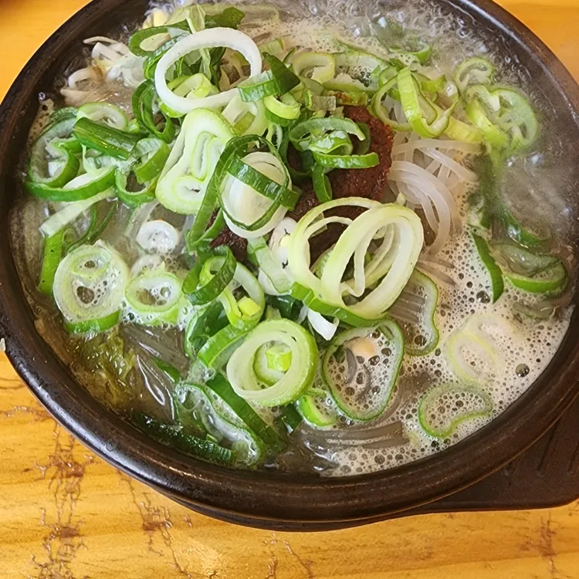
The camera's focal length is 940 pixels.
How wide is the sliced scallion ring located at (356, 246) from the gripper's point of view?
around 3.4 centimetres
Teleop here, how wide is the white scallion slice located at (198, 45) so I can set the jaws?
around 3.0 centimetres
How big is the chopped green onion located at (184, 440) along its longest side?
around 2.9 centimetres
